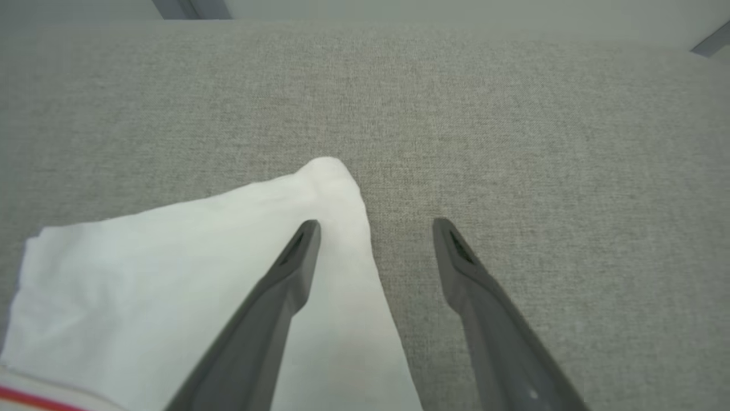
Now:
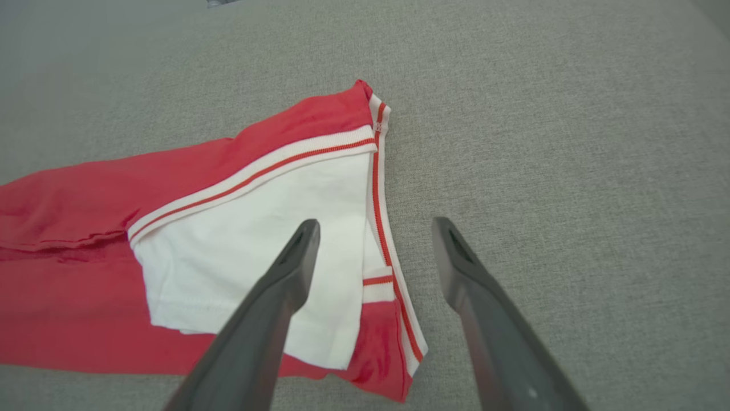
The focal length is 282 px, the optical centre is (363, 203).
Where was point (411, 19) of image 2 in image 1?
[532, 280]
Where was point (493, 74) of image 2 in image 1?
out of view
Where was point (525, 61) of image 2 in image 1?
out of view
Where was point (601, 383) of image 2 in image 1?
out of view
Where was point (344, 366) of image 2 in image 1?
out of view
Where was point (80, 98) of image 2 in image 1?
out of view
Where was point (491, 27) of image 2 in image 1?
[672, 344]
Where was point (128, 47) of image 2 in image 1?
out of view
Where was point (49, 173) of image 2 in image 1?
out of view
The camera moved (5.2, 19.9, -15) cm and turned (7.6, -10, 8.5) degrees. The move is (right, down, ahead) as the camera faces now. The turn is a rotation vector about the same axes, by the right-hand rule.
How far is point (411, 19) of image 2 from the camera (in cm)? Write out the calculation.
Same point in image 1: (532, 280)
Lens distortion: small
Corrected for the turn = (532, 280) rotated by (-7.6, 10, -8.5) degrees = (633, 301)
Disparity in y = 301 − 19 = 282 px
Pixels from centre = 301 − 203 = 98 px
Depth = (focal length × move down − pixels from centre × move ahead) ÷ disparity = (282 × 19.9 − 98 × (-15)) ÷ 282 = (5611.8 − (-1470)) ÷ 282 = 7081.8 ÷ 282 = 25.1 cm
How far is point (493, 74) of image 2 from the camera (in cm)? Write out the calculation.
Same point in image 1: out of view, so can't triangulate
Depth by eye ≈ 20.9 cm
